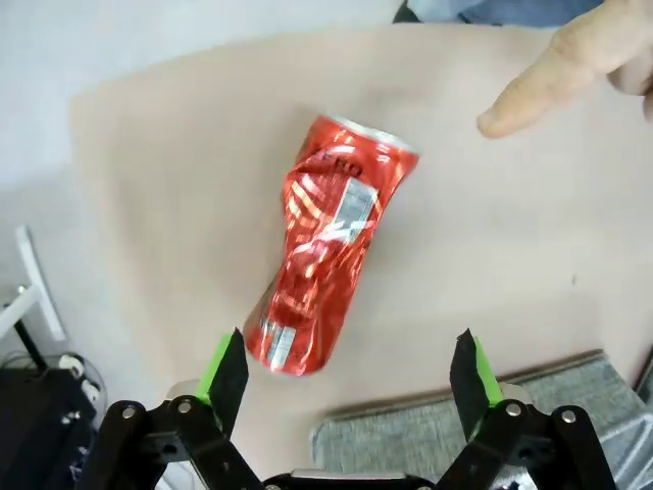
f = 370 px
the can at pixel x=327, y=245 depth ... 7.0 inches
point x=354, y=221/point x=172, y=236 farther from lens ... point x=172, y=236
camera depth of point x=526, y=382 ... 11.2 inches
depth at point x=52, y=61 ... 7.0 inches
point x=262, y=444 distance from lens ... 10.6 inches
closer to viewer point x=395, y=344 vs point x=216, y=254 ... point x=216, y=254
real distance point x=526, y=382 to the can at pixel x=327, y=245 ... 9.6 inches
